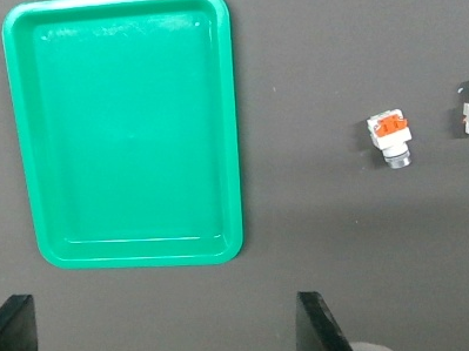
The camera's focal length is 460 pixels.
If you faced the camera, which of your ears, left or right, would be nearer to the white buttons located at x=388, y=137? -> left
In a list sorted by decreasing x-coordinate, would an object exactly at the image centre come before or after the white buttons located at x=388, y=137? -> after
